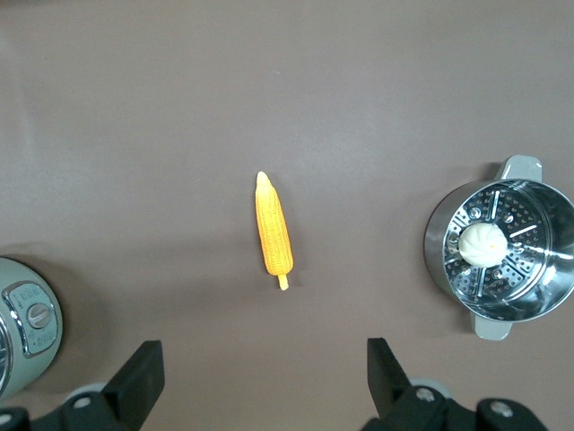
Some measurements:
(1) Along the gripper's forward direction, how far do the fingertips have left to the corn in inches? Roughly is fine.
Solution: 16 in ahead.
